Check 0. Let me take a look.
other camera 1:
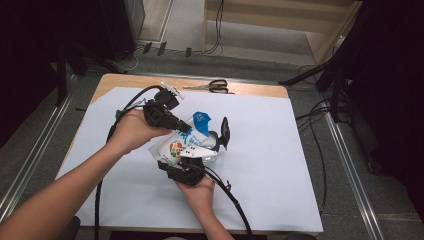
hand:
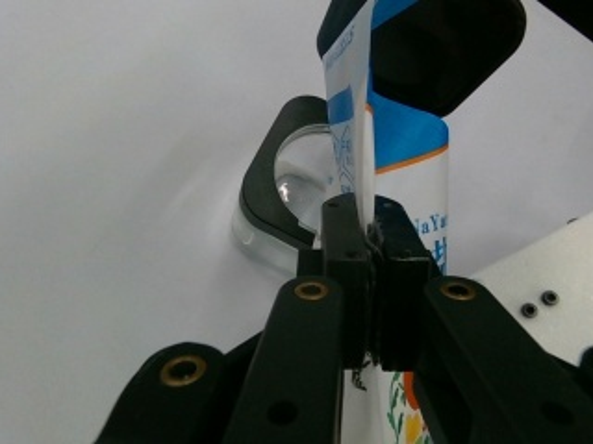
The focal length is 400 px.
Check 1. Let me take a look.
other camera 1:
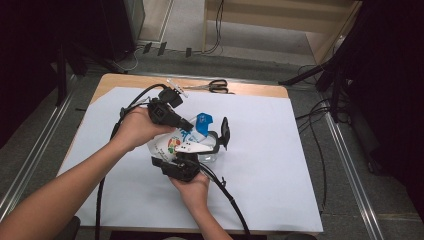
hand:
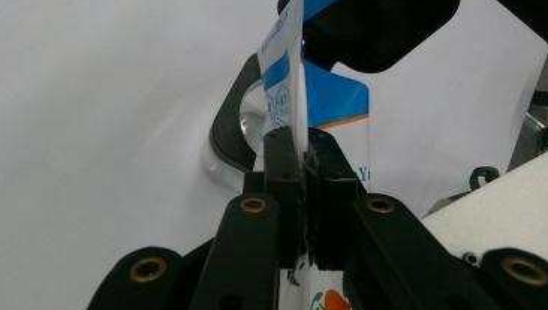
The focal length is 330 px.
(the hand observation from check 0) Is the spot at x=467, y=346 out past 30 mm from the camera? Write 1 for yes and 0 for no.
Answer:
1
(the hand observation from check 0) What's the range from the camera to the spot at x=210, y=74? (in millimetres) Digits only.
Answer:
287
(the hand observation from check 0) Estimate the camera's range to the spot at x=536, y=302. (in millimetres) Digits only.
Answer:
120
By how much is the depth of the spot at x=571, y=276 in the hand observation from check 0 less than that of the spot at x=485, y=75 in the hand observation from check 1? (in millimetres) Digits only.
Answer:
247
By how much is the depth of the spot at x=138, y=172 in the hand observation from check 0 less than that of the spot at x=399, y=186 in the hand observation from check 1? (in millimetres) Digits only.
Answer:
41
